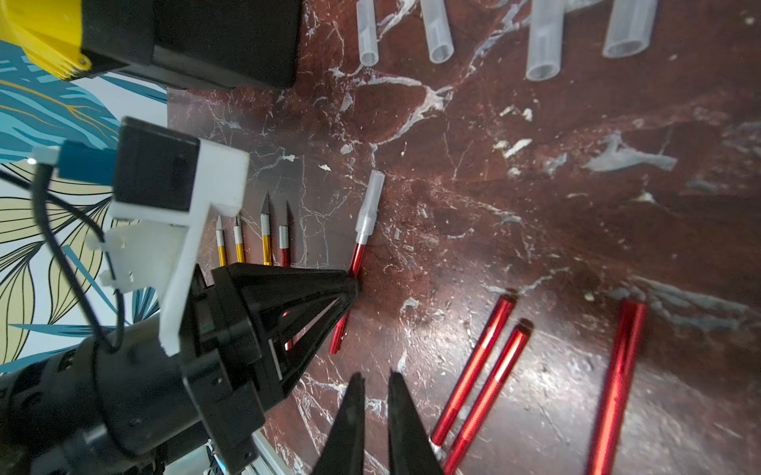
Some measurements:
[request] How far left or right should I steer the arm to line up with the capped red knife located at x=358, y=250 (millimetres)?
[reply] left 12 mm
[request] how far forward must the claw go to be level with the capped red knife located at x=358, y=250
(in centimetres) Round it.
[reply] about 11 cm
